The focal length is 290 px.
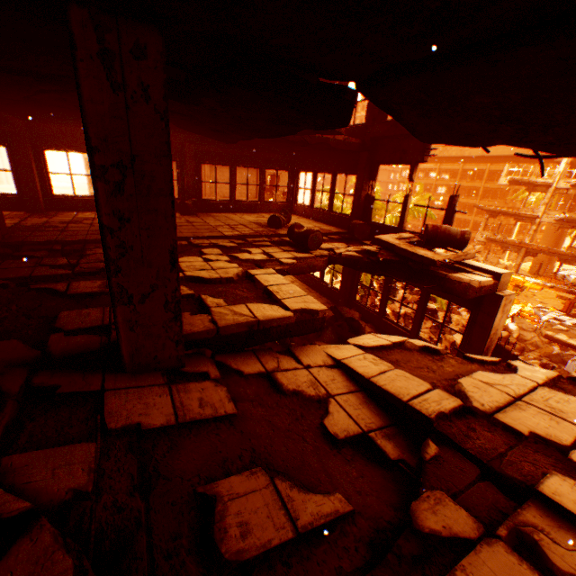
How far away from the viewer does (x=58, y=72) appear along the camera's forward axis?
3.70 m

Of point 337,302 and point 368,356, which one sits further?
point 337,302

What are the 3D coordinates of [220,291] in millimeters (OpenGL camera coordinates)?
(-1100, -52, -4727)

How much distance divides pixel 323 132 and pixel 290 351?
478cm

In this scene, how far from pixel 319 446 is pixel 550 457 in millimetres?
1937

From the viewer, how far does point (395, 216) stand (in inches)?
546

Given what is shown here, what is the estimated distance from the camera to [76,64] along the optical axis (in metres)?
1.97

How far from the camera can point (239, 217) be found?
11773 millimetres

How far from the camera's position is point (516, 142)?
3.13m

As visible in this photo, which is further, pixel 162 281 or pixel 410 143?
pixel 410 143

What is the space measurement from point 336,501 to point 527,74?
351cm

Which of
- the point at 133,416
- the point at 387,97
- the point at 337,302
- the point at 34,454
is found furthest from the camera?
the point at 337,302

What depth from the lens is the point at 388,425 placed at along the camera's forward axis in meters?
3.05

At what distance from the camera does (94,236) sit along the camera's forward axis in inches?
278

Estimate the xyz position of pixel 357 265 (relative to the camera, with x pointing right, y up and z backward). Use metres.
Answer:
(1.78, 0.56, -7.35)

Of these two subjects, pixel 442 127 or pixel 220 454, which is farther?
pixel 442 127

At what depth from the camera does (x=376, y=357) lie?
4.10m

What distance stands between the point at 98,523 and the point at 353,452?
6.68ft

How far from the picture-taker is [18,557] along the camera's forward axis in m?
1.35

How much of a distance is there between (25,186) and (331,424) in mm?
11599

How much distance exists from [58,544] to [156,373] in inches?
64.7

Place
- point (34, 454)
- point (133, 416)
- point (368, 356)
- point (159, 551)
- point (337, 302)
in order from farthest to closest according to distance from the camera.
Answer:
point (337, 302) → point (368, 356) → point (133, 416) → point (34, 454) → point (159, 551)

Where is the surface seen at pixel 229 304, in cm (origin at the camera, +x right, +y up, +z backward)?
(-87, -25, -426)
